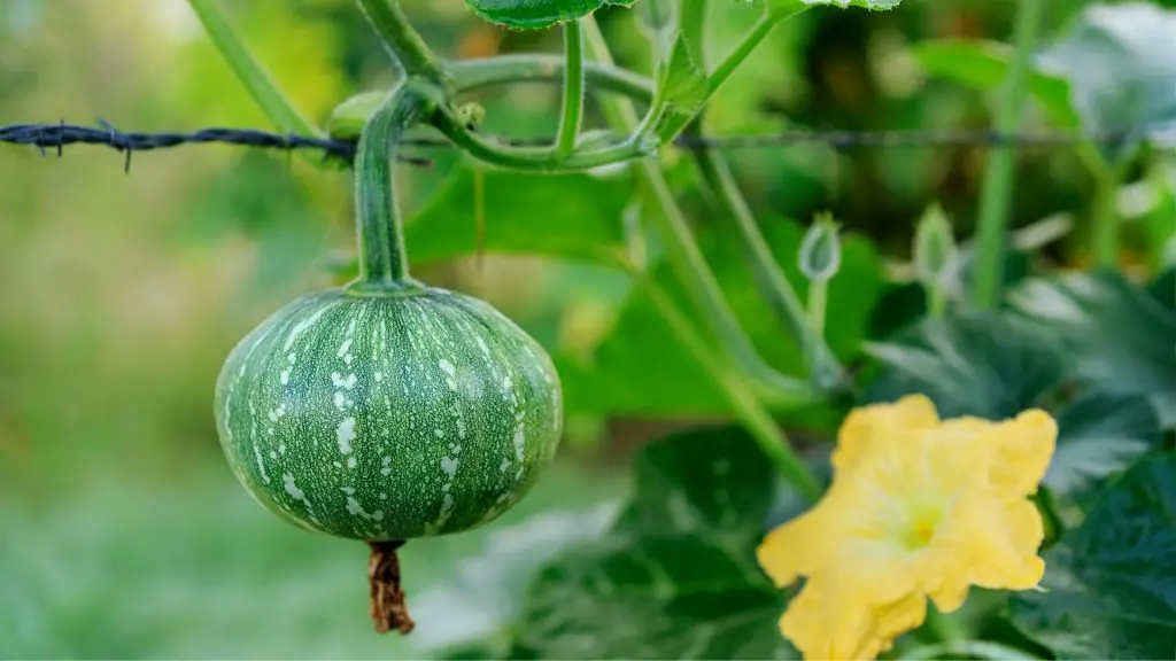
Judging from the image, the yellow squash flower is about 13.3 centimetres long.
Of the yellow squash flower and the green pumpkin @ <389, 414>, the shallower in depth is the green pumpkin.
